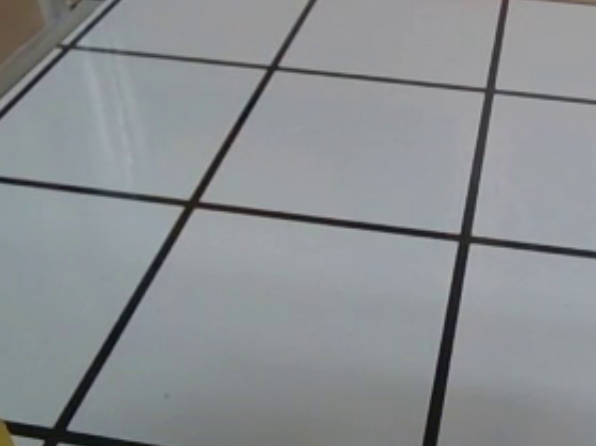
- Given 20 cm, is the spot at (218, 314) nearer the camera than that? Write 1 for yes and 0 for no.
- 0
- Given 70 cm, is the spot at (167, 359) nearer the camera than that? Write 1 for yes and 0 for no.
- 1
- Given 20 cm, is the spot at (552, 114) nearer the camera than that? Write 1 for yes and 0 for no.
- 0
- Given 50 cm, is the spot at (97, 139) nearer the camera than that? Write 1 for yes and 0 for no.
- 1
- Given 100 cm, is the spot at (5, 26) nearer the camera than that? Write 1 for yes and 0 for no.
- 1
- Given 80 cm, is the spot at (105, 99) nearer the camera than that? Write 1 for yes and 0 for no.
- 1
